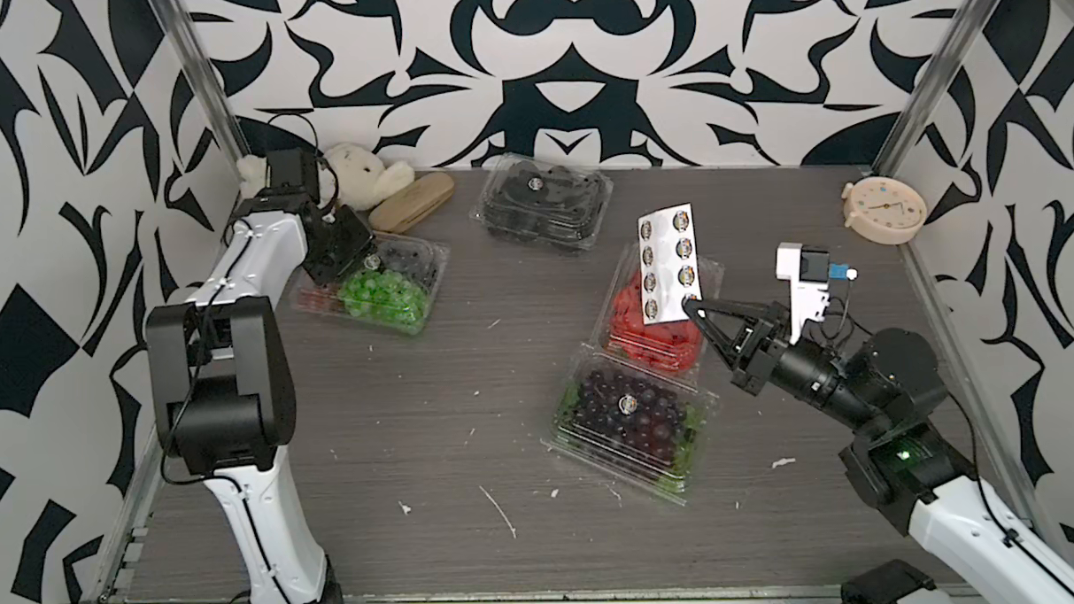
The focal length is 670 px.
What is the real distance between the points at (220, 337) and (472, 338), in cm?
49.5
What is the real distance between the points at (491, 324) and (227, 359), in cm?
49.9
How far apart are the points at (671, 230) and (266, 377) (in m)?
0.42
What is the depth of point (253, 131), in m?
1.20
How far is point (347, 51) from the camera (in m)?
1.08
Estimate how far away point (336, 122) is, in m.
1.19
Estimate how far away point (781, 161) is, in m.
1.27
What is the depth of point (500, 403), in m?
0.95
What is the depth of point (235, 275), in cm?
58.3
